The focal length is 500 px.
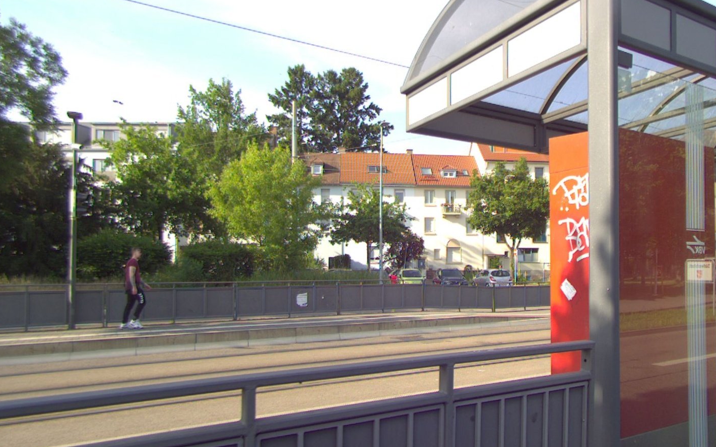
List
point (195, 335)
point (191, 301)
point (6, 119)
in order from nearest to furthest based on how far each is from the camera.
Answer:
point (195, 335) < point (191, 301) < point (6, 119)

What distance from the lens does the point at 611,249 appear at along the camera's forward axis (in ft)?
7.78

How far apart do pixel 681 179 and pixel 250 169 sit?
1041 inches

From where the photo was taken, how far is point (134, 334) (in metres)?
9.56

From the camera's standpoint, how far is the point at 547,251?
274 centimetres

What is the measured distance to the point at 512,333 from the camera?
36.3ft

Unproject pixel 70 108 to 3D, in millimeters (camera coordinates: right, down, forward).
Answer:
(-6095, -2326, 11524)

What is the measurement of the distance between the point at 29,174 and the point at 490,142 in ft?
87.5

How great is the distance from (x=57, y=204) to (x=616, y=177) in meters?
27.5

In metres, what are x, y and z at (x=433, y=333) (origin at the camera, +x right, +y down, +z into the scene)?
(1.81, 2.50, 11.64)

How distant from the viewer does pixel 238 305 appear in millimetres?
13153

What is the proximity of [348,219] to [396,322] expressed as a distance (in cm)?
2019

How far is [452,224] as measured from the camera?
5395 centimetres

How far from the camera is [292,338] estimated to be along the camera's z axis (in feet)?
35.0

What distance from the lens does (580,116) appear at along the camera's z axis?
7.41 ft

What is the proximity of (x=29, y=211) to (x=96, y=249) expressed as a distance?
334 centimetres

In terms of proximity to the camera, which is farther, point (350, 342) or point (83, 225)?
point (83, 225)

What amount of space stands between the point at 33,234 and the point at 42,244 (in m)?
0.96

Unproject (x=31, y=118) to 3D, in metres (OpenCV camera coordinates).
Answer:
(-12.91, -3.95, 21.60)

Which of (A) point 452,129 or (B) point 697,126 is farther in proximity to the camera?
(A) point 452,129

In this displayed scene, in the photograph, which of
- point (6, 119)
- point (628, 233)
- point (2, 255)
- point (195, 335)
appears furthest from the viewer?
point (2, 255)

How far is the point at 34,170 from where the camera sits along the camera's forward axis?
25.2m

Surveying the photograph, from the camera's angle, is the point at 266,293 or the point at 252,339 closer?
the point at 252,339
